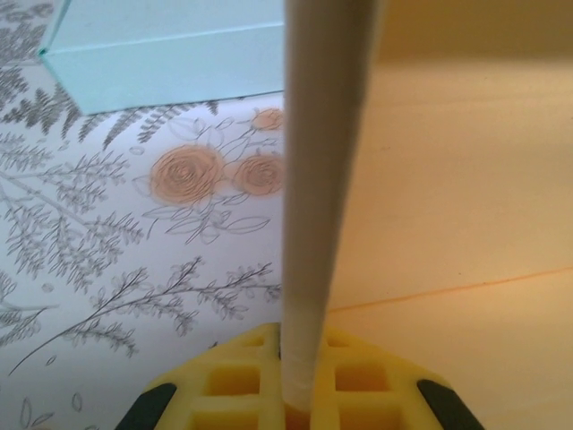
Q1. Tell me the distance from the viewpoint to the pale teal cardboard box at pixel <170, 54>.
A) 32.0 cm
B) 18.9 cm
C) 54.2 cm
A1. B

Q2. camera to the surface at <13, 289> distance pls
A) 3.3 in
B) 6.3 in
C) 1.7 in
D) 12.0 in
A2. B

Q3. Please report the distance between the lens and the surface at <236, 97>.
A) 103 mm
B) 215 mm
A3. B

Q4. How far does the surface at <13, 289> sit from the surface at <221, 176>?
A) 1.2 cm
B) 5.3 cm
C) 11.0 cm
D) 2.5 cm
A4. C

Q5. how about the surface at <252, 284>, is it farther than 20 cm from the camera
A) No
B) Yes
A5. A

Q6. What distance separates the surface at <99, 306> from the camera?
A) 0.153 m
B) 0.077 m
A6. A

